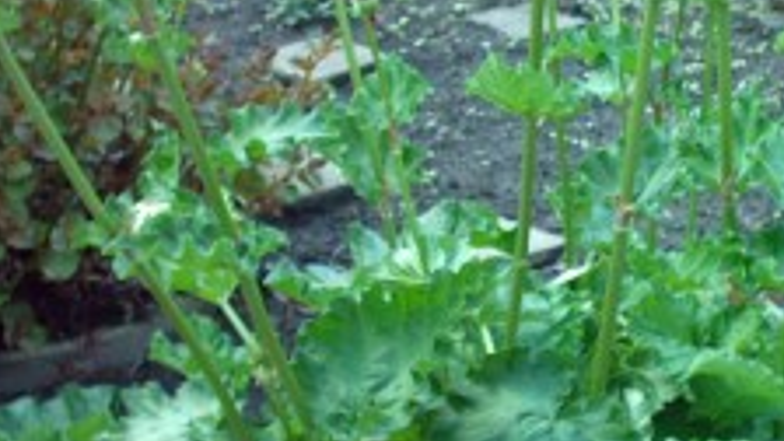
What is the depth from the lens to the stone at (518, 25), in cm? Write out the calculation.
Edges: (482, 29), (579, 16)
Actual span parallel to the image plane ~ 31.1 cm
Span in the image = sqrt((579 - 482)**2 + (29 - 16)**2) = 98 px
Focal length ~ 2060 px
Depth = focal length * actual span / span in the image = 2060 * 31.1 / 98 = 653.7 cm
